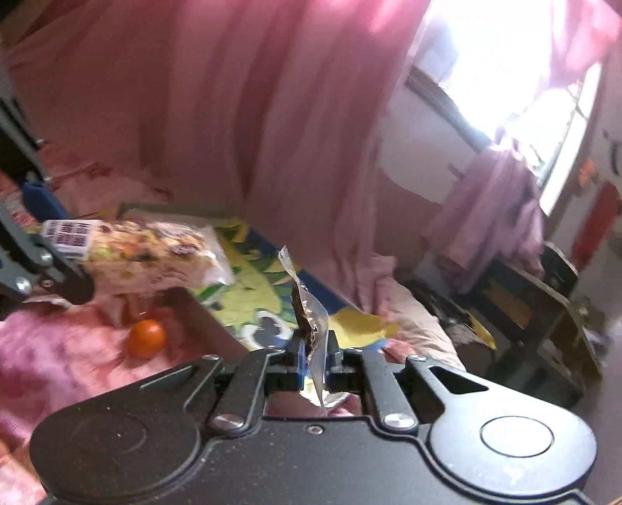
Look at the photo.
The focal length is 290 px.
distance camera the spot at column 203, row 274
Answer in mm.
Depth: 167 mm.

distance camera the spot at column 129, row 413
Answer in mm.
Depth: 50 mm.

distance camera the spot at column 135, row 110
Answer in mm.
Depth: 502 mm.

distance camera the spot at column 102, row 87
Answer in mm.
Depth: 432 mm.

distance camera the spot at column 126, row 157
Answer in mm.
Depth: 500 mm.

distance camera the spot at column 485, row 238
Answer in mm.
Depth: 746 mm.

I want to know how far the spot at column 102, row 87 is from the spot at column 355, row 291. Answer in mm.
~747 mm

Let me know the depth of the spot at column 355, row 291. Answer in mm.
The camera is 590 mm from the spot at column 355, row 291.

